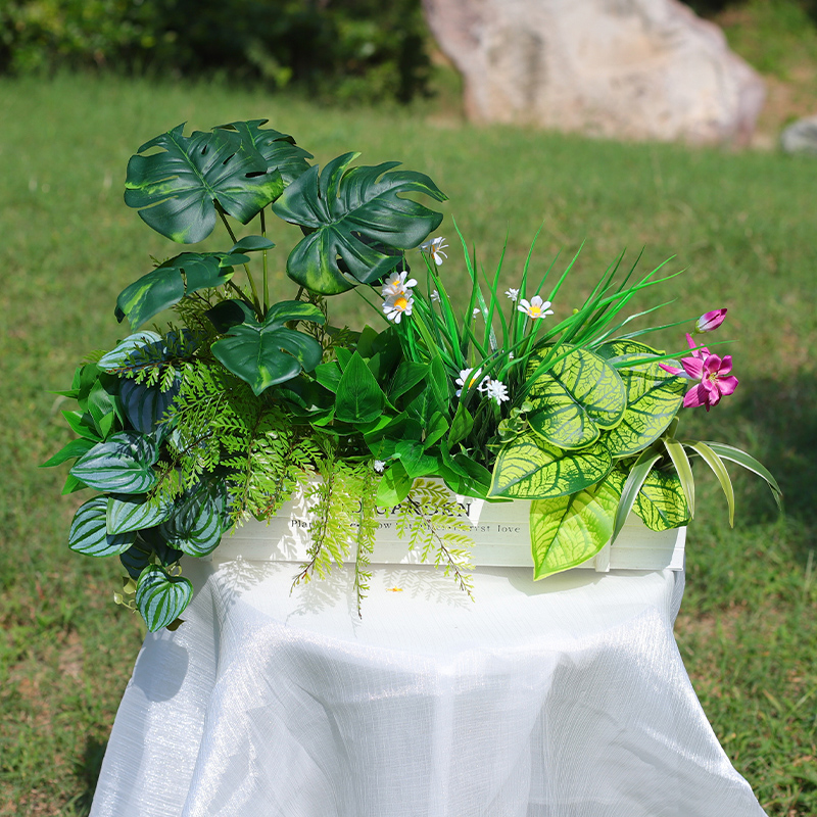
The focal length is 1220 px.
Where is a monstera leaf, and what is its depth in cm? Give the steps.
Pixel: (354, 223)
Endpoints: (287, 259), (436, 186)
Apparent span = √((436 − 287)² + (259 − 186)²) = 166 px
Physical span ≈ 16.1 cm
Distance from the camera = focal length × physical span ÷ apparent span = 1220 × 16.1 ÷ 166 = 118.3 cm
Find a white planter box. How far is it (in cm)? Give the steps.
Pixel: (486, 534)
Endpoints: (225, 538), (682, 546)
Apparent span = √((682 − 225)² + (546 − 538)²) = 457 px
Physical span ≈ 46.0 cm
Distance from the camera = focal length × physical span ÷ apparent span = 1220 × 46.0 ÷ 457 = 122.8 cm
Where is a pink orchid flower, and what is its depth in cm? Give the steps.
Pixel: (706, 375)
Endpoints: (686, 336), (721, 396)
Apparent span = √((721 − 686)² + (396 − 336)²) = 69 px
Physical span ≈ 6.9 cm
Distance from the camera = focal length × physical span ÷ apparent span = 1220 × 6.9 ÷ 69 = 122.0 cm
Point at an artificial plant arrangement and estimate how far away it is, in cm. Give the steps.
Pixel: (362, 385)
Endpoints: (91, 359), (770, 477)
Apparent span = √((770 − 91)² + (477 − 359)²) = 689 px
Physical span ≈ 67.5 cm
Distance from the camera = focal length × physical span ÷ apparent span = 1220 × 67.5 ÷ 689 = 119.5 cm
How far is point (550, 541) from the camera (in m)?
1.18
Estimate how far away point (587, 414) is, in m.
1.19
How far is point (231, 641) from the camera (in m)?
1.19
